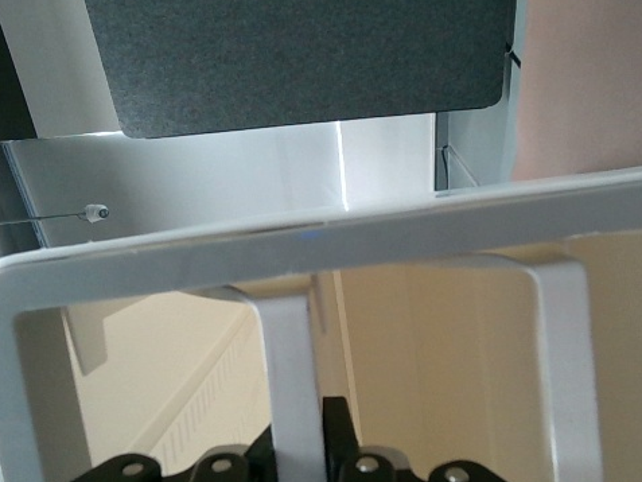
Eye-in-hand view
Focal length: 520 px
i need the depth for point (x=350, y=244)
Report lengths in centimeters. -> Somewhere near 11.4cm.
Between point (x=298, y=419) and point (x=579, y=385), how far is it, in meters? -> They're about 0.069m apart.
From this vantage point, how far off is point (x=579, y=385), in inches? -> Maybe 4.9in.
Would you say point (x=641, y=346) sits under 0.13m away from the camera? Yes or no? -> No.
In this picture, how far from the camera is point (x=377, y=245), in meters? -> The depth is 0.114m.
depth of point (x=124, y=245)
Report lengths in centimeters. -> About 11.7cm from the camera.
